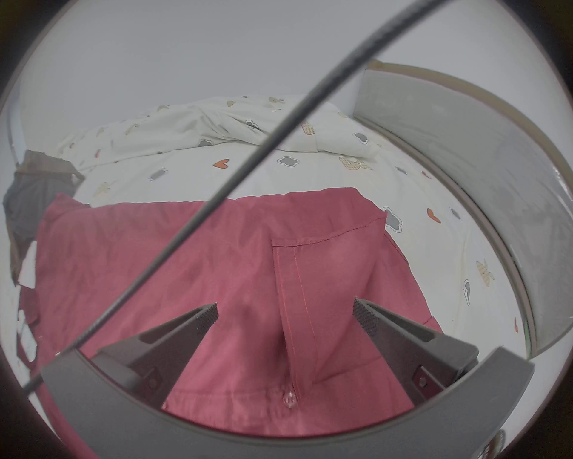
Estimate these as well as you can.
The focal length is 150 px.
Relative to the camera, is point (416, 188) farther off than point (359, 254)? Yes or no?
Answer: Yes
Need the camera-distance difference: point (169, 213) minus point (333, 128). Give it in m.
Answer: -0.165
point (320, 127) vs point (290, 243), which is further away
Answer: point (320, 127)
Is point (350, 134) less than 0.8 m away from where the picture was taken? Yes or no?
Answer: Yes
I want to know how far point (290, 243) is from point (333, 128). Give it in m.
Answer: 0.327
